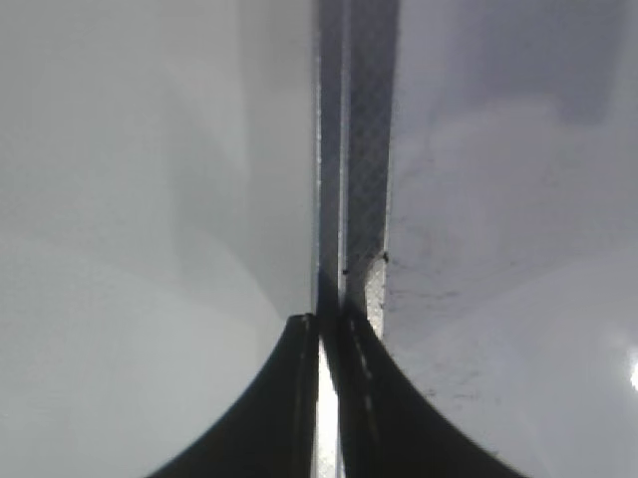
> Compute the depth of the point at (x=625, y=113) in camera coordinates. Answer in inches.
About 4.1 in.
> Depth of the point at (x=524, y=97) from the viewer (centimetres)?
About 10.3 cm.
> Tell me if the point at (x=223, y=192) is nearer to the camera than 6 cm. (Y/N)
N.
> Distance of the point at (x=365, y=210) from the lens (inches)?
About 4.3 in.
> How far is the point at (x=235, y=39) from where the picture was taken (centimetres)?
About 9.9 cm.
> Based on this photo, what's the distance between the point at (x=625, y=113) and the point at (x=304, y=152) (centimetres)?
About 6.9 cm.
